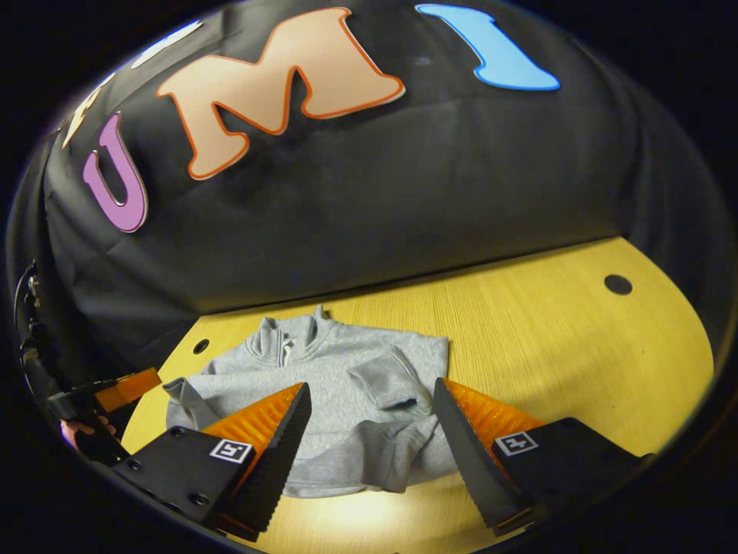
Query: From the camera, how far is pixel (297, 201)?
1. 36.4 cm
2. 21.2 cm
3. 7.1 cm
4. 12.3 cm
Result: 1. 36.4 cm
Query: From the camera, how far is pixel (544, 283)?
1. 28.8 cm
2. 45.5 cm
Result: 1. 28.8 cm
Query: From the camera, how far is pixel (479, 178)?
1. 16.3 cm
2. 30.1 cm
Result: 2. 30.1 cm
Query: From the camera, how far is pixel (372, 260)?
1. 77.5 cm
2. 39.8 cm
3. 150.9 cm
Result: 2. 39.8 cm
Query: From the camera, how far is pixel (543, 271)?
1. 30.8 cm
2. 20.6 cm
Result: 1. 30.8 cm
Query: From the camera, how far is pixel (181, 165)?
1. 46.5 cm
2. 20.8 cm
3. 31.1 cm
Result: 3. 31.1 cm
